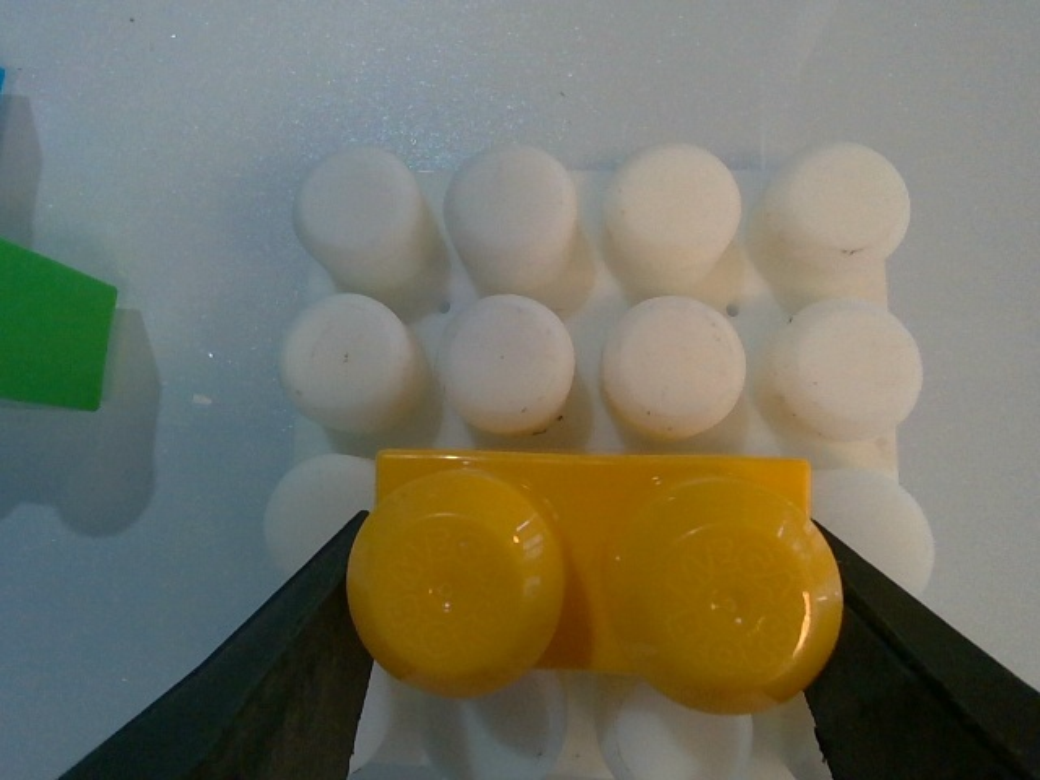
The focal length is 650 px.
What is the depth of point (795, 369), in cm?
11.7
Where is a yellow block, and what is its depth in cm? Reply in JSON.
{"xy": [676, 569], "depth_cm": 6.9}
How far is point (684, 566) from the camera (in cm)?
6.9
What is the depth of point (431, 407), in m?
0.134
